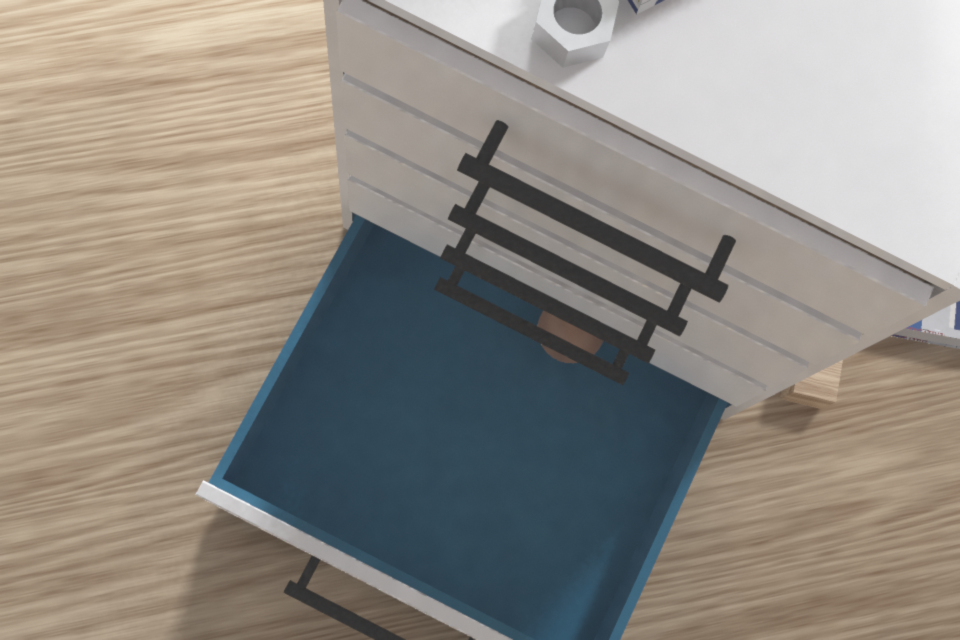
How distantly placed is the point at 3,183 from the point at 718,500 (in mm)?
674

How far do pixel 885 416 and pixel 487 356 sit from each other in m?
0.356

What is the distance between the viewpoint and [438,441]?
1046 millimetres

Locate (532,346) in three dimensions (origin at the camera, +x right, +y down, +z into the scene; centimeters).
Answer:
(4.5, 2.3, 107.0)

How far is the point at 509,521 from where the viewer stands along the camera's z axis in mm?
1036

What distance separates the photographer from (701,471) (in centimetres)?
107.1

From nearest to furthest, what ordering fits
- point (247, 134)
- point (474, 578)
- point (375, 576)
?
1. point (375, 576)
2. point (474, 578)
3. point (247, 134)

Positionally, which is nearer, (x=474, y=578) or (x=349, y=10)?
(x=349, y=10)

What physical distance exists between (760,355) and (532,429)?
0.268 metres

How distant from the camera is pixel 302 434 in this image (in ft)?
3.404

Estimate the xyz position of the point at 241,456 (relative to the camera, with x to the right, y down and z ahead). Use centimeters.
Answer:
(-19.2, 11.0, 100.2)

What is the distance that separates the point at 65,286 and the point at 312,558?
1.051 feet

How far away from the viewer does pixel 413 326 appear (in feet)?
3.494

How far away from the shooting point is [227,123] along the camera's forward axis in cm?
110.4

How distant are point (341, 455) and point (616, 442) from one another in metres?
0.232

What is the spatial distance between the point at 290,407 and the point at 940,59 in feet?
1.946

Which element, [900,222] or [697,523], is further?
[697,523]

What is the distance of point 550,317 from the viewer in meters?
1.028

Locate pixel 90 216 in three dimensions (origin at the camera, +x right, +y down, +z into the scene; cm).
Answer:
(-33.6, -8.9, 107.6)

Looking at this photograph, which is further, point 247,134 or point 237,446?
point 247,134

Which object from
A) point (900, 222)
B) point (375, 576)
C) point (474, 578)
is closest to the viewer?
point (900, 222)

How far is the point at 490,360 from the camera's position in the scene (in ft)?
3.491

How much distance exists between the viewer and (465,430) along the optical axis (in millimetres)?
1049
